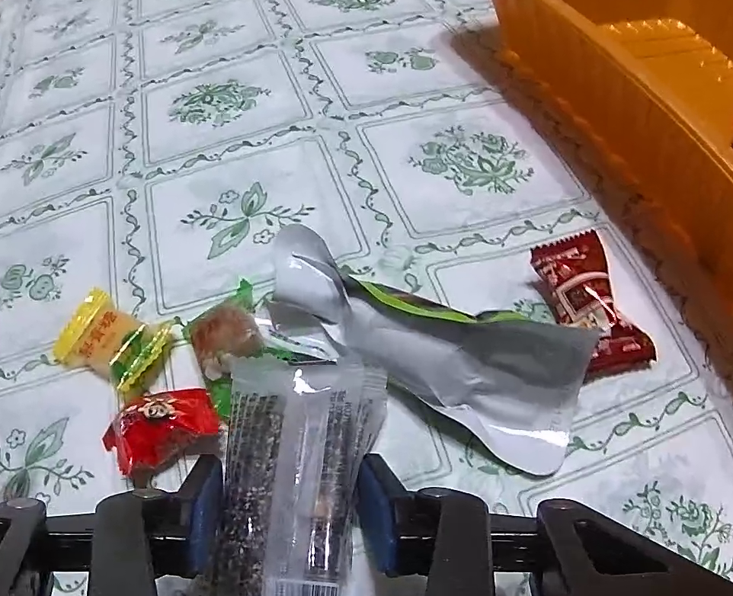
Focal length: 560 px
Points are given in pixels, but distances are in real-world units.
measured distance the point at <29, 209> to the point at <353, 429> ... 20.9 centimeters
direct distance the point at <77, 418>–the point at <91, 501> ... 3.3 centimeters
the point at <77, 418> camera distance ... 18.3 centimeters
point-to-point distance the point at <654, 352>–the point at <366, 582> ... 12.1 centimeters
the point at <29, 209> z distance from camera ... 24.5 centimeters
